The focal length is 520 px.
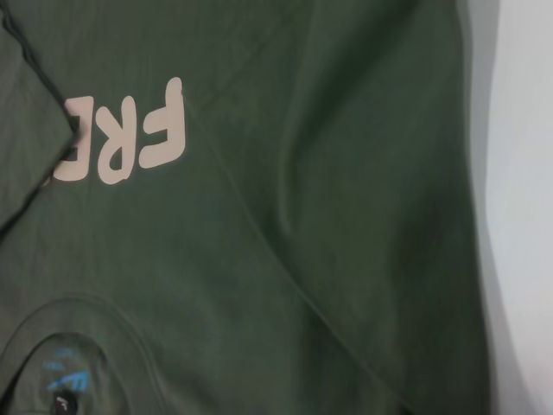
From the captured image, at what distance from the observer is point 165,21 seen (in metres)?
0.296

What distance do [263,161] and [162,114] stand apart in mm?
78

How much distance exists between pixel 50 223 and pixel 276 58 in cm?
18.5

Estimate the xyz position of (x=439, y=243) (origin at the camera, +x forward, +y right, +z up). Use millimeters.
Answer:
(192, 58, -13)

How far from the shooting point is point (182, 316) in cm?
26.0

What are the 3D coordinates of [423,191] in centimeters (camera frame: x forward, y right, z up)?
(19.6, 5.3, 0.6)

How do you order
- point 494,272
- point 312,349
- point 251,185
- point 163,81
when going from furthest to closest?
1. point 163,81
2. point 251,185
3. point 312,349
4. point 494,272

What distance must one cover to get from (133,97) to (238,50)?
77 mm

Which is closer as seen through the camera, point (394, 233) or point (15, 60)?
point (394, 233)

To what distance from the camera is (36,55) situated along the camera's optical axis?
1.198 feet

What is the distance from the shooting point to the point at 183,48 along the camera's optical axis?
28.5cm

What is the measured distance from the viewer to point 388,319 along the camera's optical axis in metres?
0.197

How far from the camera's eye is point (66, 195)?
32.7cm

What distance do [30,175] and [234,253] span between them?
18.2 centimetres

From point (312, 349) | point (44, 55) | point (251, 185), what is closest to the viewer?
point (312, 349)

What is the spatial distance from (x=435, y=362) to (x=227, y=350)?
0.097 metres

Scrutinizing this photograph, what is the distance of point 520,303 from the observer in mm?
177

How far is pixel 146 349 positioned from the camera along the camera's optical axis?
0.272 meters

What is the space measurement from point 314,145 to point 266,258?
0.055 meters

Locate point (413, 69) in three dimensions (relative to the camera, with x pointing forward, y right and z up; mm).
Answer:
(203, 51, 54)

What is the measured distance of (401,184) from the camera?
19.9 centimetres

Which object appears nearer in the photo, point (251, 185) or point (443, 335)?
point (443, 335)

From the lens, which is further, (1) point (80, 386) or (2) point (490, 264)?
(1) point (80, 386)
